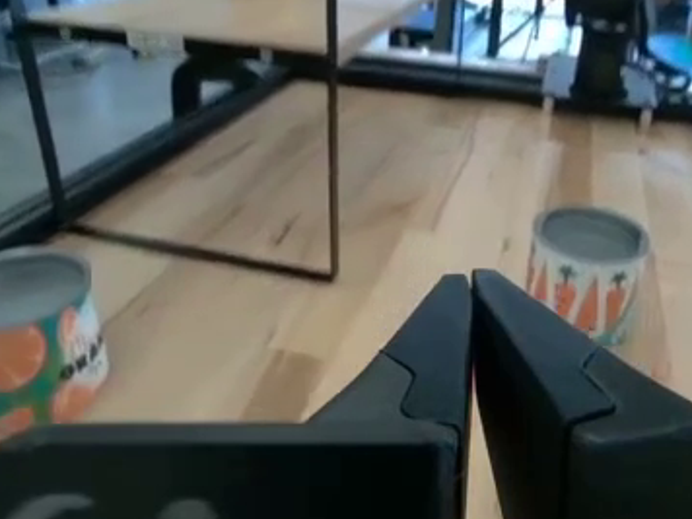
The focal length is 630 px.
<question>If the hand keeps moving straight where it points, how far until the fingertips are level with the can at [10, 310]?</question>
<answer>Estimated 160 mm.</answer>
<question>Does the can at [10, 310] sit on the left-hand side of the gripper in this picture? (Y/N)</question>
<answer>Y</answer>
